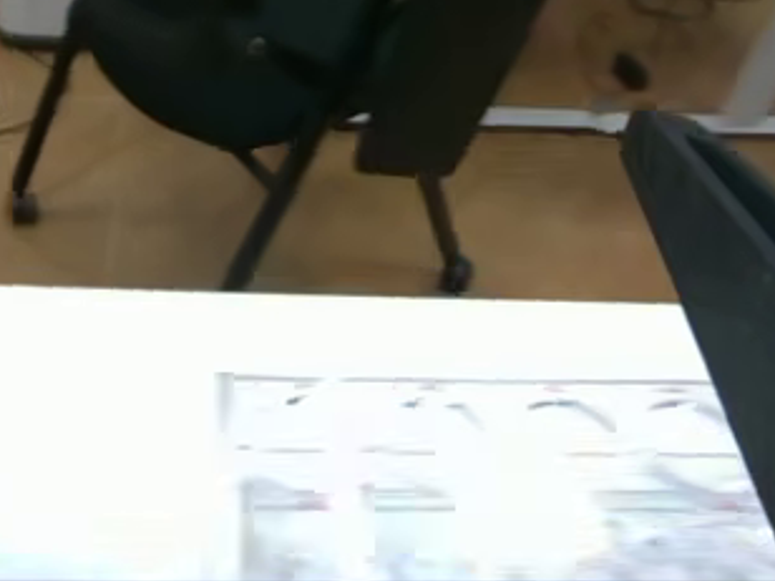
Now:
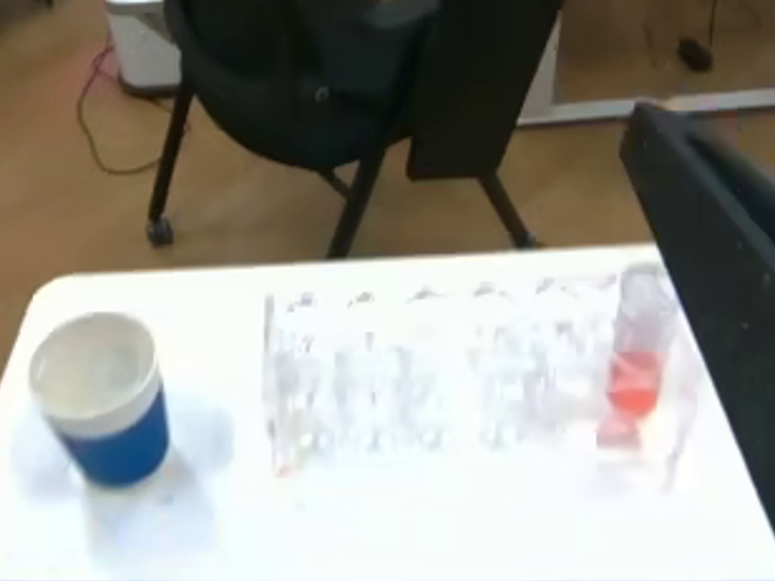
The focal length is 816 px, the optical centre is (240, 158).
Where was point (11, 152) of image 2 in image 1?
out of view
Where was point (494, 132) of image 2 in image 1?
[460, 123]
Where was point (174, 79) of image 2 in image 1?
[59, 30]
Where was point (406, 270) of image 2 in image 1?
[445, 322]
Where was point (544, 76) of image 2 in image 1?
hidden
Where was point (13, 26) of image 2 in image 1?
out of view
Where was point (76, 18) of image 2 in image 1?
out of view
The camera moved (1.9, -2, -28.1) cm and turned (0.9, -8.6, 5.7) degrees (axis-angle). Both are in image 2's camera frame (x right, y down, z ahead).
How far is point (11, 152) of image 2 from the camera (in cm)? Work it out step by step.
Match in image 1: out of view, so can't triangulate
Estimated depth ≈ 210.4 cm
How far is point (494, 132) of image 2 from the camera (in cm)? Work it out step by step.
Match in image 1: (460, 123)
Lens distortion: small
Corrected for the turn = (460, 123) rotated by (-0.9, 8.6, -5.7) degrees = (593, 105)
Disparity in x = 593 − 494 = 99 px
Pixels from centre = 593 − 240 = 353 px
Depth = (focal length × move right − pixels from centre × move ahead) / disparity = (816 × 1.9 − 353 × (-28.1)) / 99 = (1550.4 − (-9919.3)) / 99 = 11469.7 / 99 = 115.9 cm
